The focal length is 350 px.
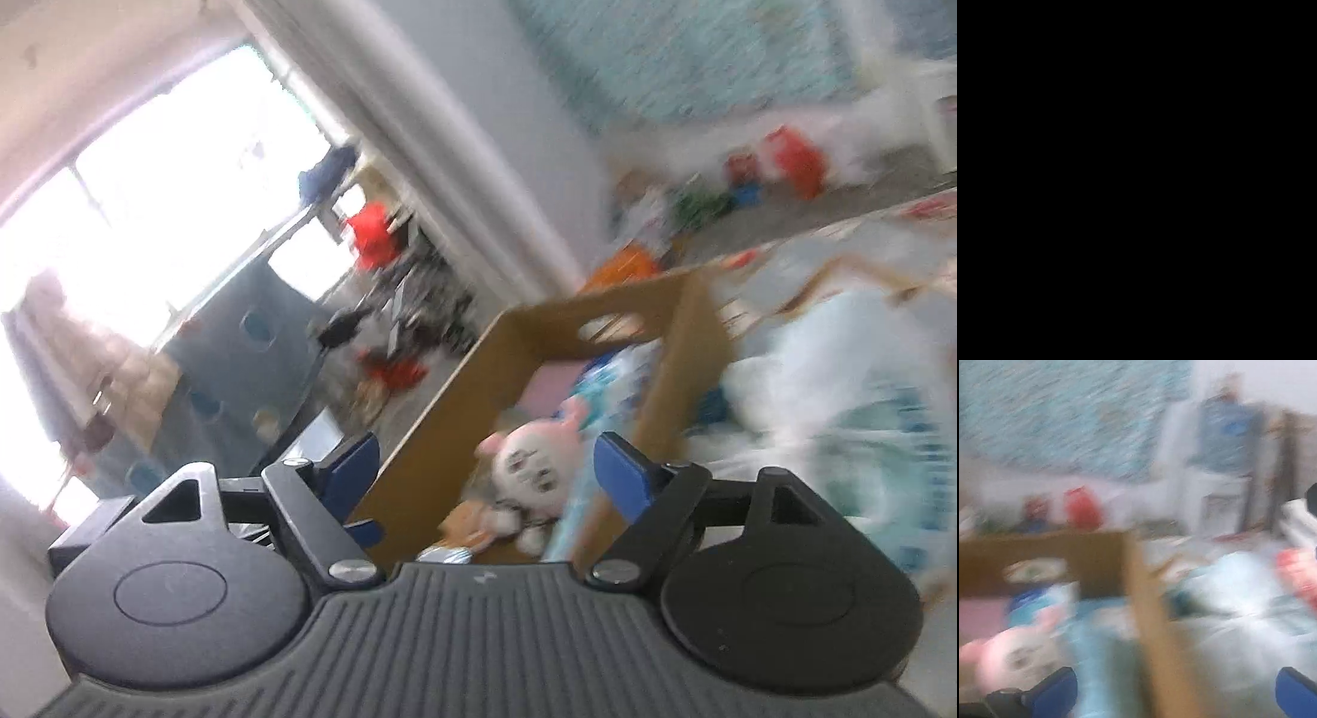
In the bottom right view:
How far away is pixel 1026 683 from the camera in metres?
0.283

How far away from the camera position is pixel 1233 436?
163.7cm

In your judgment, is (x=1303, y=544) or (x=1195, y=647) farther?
(x=1303, y=544)

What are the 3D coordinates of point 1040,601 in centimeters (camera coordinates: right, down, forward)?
(-12.4, 7.5, 42.6)

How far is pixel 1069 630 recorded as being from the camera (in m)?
0.362

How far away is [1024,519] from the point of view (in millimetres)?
1859

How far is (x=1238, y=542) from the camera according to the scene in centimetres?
73.4

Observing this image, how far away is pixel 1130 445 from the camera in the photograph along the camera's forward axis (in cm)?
178.9

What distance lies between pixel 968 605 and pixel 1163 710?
0.312 metres

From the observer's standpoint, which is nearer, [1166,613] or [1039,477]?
[1166,613]

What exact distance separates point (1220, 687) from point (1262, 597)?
0.112 m

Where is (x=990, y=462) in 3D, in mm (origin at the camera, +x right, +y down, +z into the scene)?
(-777, -419, 1701)

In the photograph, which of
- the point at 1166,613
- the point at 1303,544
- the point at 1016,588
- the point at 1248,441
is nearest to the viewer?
the point at 1166,613

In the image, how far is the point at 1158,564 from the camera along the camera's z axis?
626 mm

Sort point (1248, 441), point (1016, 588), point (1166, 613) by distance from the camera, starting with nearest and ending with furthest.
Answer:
point (1166, 613)
point (1016, 588)
point (1248, 441)

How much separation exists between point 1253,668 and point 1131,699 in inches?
4.75

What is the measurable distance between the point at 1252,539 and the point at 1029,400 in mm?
1362

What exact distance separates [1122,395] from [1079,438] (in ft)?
1.007

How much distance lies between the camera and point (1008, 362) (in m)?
1.503

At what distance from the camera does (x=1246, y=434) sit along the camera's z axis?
166.4 cm

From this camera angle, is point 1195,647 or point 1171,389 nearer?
point 1195,647

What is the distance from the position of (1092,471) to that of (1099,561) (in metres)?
1.403

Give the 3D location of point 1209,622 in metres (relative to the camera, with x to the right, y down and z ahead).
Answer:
(0.071, 0.083, 0.339)
